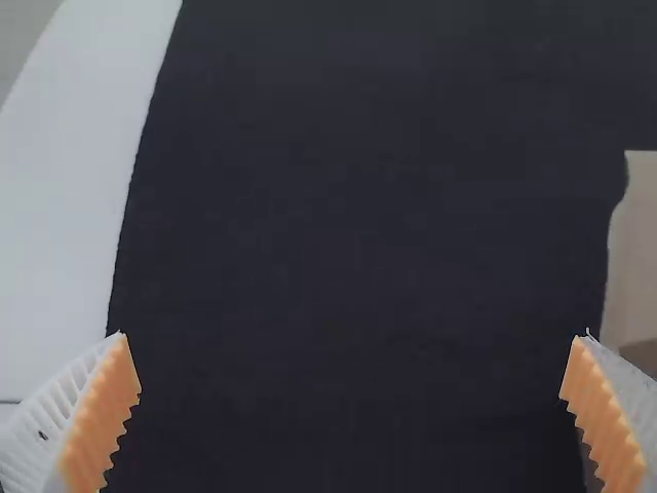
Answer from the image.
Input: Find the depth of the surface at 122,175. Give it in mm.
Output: 543
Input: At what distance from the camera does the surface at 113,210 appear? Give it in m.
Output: 0.516
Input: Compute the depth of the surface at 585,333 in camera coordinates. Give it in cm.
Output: 42.8
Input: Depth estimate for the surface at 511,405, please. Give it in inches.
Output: 15.7
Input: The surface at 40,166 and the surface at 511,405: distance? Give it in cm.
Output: 55.5
